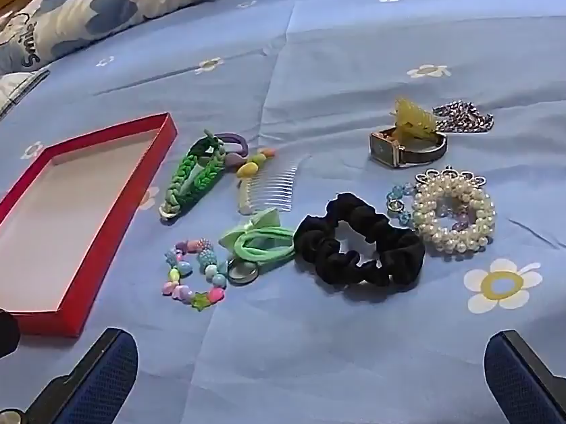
Operator: Poking the watch so it moves away from the image's vertical centre line: right or left side?
Robot: left
Operator: A scan reads the image's pixels row by row starting from the bottom. Which does it reach first, the watch or the black scrunchie?
Robot: the black scrunchie
Operator: The watch should sit in the middle of the final image. Trimming is not allowed, only adding canvas: which side, left or right?
Robot: right
